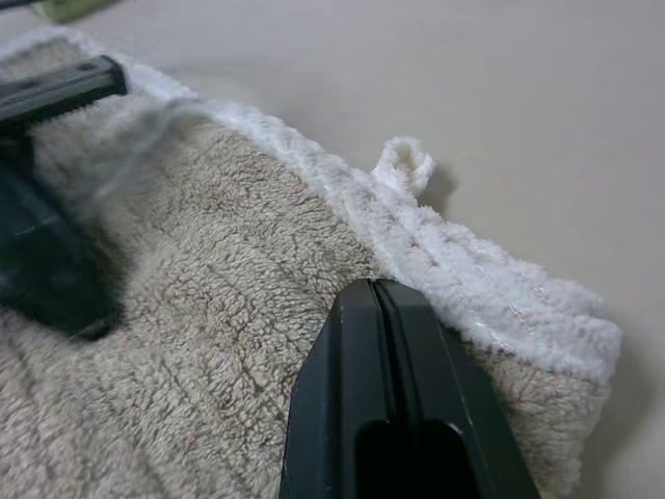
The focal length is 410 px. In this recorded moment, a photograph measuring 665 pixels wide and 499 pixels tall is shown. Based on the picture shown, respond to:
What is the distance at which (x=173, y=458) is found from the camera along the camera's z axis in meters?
0.075

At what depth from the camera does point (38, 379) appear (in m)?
0.091

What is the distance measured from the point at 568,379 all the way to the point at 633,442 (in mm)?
27

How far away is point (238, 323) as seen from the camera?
3.51 inches

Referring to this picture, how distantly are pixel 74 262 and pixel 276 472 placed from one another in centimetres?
7.0

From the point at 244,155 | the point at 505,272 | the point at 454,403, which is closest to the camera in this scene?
the point at 454,403

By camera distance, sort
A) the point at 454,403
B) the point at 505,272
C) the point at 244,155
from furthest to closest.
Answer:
the point at 244,155
the point at 505,272
the point at 454,403

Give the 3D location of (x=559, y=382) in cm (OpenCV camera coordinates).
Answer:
(4.2, 2.4, 7.3)

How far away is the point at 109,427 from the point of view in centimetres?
8.1

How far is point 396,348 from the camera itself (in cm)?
6.9

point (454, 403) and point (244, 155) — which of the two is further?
point (244, 155)

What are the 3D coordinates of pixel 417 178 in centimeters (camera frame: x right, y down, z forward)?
(2.5, -2.0, 11.3)

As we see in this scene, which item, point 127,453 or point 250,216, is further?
point 250,216

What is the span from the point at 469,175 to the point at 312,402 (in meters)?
0.094

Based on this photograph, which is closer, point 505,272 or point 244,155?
point 505,272

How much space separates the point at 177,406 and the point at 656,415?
0.098 m

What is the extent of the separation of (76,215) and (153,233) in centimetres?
2.9

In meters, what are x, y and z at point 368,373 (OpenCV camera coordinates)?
(0.006, 0.019, 0.063)

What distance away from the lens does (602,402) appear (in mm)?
71

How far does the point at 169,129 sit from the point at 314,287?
84mm

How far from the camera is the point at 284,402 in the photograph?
7.9cm

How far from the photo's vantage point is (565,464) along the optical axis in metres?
0.071

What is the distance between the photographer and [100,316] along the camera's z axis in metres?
0.097
